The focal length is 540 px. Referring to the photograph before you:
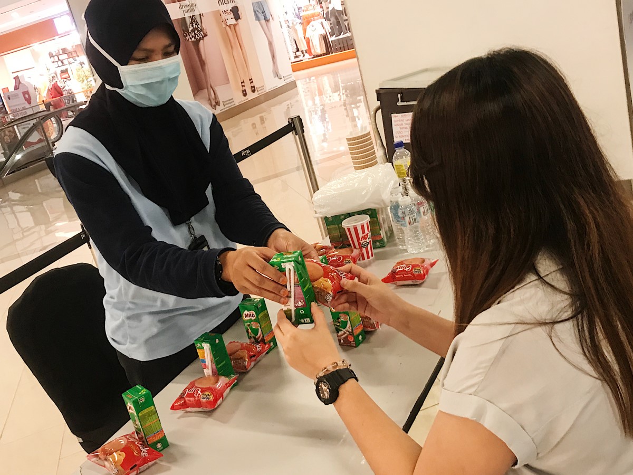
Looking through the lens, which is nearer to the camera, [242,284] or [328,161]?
[242,284]

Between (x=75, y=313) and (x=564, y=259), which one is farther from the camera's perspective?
(x=75, y=313)

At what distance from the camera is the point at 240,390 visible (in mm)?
1488

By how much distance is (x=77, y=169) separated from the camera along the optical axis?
56.9 inches

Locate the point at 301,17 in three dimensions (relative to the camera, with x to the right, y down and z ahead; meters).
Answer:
(-0.51, -7.52, 18.45)

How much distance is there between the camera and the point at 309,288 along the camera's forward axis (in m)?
1.36

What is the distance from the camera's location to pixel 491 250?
925mm

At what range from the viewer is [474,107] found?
0.89m

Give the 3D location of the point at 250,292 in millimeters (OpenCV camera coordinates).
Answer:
(-175, 146, 1424)

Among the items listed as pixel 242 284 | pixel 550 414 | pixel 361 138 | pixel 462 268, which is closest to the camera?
pixel 550 414

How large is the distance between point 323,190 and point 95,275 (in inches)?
36.7

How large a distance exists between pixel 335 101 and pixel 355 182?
8908 millimetres

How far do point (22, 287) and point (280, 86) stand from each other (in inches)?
333

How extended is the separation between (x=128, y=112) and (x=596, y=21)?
2620mm

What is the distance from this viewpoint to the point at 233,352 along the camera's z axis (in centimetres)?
157

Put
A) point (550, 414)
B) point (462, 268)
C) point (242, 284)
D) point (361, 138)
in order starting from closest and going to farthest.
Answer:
point (550, 414), point (462, 268), point (242, 284), point (361, 138)

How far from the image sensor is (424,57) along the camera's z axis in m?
3.66

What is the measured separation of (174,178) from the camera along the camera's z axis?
1.67m

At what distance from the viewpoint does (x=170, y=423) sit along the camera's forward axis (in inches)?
55.9

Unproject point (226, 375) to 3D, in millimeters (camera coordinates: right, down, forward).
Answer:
(-253, 388, 1515)

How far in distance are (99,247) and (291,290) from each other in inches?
23.4

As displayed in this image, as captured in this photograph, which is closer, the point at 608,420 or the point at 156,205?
the point at 608,420

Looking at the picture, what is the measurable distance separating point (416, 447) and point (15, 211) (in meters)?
8.96
